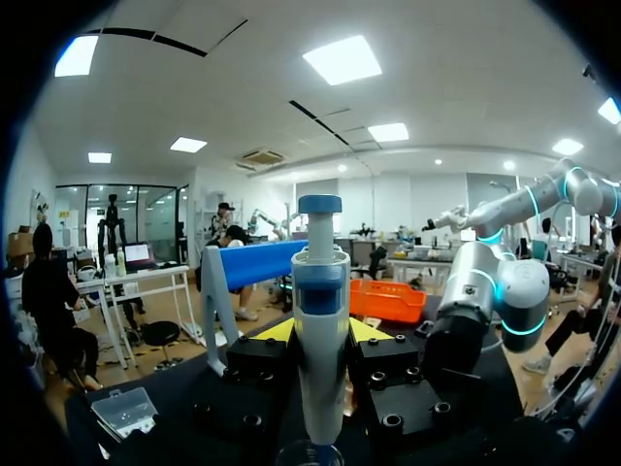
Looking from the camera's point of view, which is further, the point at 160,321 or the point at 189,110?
the point at 189,110

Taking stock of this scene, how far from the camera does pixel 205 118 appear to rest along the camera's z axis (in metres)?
2.191

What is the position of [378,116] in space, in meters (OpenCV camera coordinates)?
(0.821, -1.790, 2.424)

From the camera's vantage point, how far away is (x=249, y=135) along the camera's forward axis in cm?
297.9

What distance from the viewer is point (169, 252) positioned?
15.230 feet

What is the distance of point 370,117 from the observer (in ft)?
8.204

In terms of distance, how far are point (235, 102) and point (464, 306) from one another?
2817 millimetres

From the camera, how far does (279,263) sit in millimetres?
407

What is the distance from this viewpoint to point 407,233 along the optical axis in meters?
4.159

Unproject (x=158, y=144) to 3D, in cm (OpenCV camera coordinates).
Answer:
(-290.9, -177.9, 252.1)

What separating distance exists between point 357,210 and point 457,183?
112.88 inches

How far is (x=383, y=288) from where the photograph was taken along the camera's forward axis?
74.9 centimetres

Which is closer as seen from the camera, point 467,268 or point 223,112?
point 467,268

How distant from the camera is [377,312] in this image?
2.073 feet

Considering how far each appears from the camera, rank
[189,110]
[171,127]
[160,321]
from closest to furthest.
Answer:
[160,321]
[189,110]
[171,127]

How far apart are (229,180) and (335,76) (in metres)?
4.088

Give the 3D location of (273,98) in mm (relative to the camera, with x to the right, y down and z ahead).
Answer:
(-574, -1750, 2001)

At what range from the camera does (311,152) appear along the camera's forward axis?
4011mm

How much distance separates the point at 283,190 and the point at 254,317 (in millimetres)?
4770

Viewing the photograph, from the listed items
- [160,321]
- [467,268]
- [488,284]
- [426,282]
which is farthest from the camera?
[426,282]

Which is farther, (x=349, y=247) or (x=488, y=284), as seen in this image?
(x=349, y=247)

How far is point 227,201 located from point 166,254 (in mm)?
2385

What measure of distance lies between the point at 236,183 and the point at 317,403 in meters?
5.638
